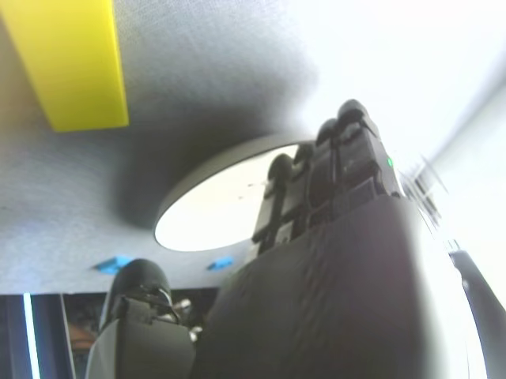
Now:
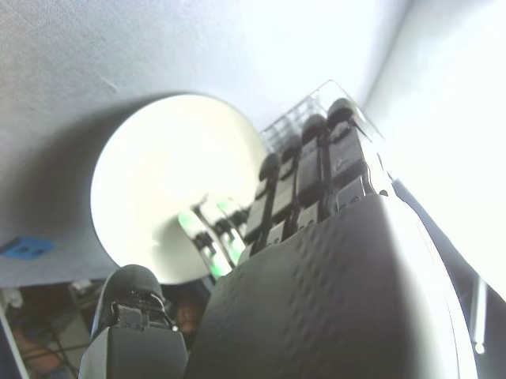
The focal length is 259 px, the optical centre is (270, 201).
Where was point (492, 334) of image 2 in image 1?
out of view
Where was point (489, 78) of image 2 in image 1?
out of view
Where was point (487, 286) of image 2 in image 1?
out of view
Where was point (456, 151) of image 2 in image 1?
out of view
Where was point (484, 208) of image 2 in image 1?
out of view
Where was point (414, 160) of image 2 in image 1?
[480, 225]
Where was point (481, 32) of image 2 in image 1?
out of view
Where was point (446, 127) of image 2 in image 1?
out of view
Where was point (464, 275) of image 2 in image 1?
out of view
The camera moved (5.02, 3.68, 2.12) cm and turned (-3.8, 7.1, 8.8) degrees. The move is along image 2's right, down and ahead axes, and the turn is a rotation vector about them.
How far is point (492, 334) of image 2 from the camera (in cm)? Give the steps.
In image 1: out of view, so can't triangulate
Depth ≈ 61.1 cm
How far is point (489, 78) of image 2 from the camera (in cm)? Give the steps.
In image 1: out of view, so can't triangulate
Depth ≈ 33.1 cm
